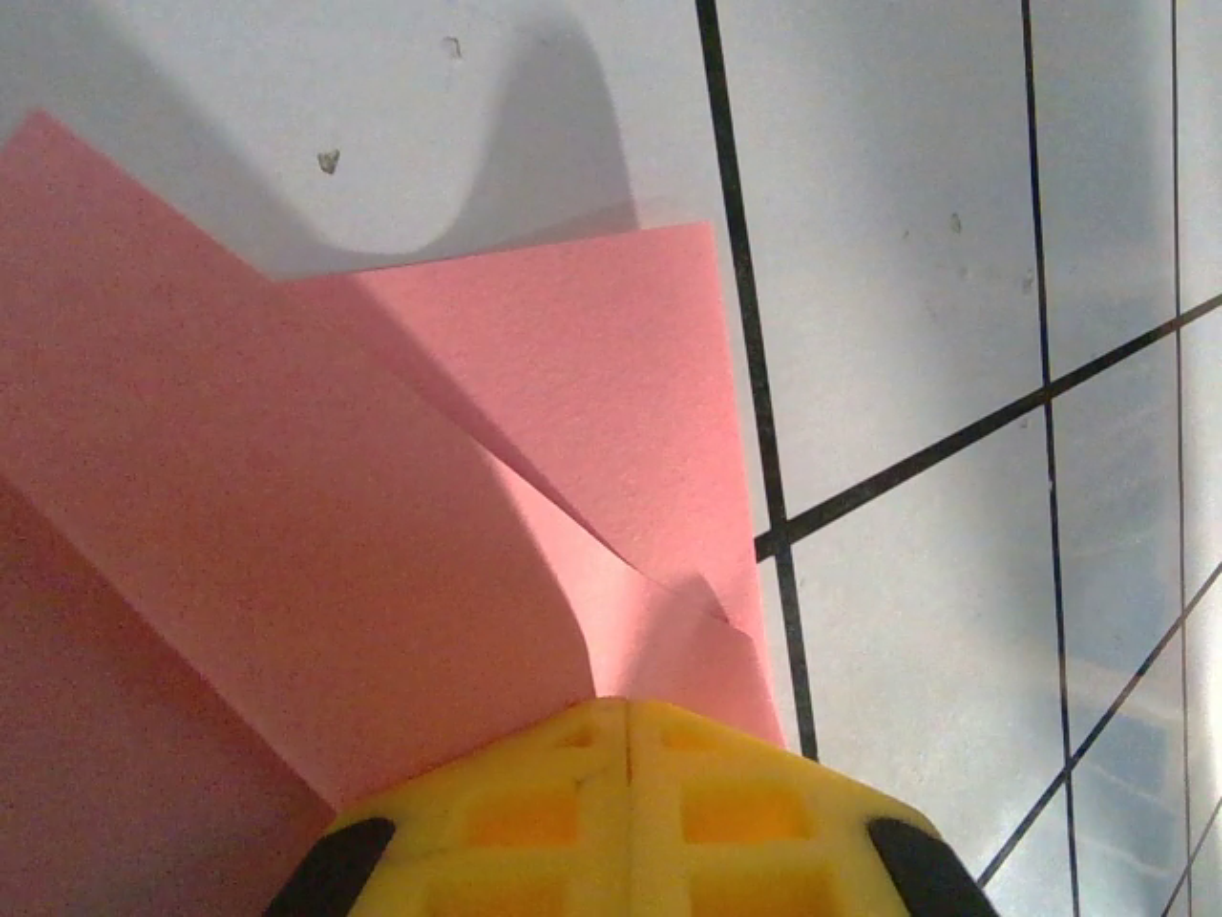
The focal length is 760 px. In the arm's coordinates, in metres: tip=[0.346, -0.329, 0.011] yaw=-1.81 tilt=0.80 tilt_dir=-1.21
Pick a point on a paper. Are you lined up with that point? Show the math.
Paper: pixel (392, 593)
Going straight down, the gripper lands at: (607, 732)
Error right in the picture ≈ -0.030 m
Error up in the picture ≈ 0.023 m
Picture right, in the arm's axes = (cos(yaw), sin(yaw)) = (cos(-1.81), sin(-1.81)) = (-0.237, -0.972)
Picture up, in the arm's axes = (-sin(yaw), cos(yaw)) = (0.972, -0.237)
Move = error right · picture right + error up · picture up = -0.030 · (-0.237, -0.972) + 0.023 · (0.972, -0.237) = (0.029, 0.024) m
Target = tip + move = (0.346, -0.329) + (0.029, 0.024) = (0.375, -0.305) m
Length of the move = √(0.029² + 0.024²) = 0.038 m
Lined up (within 0.02 m)? 0.038 ≥ 0.02, so no
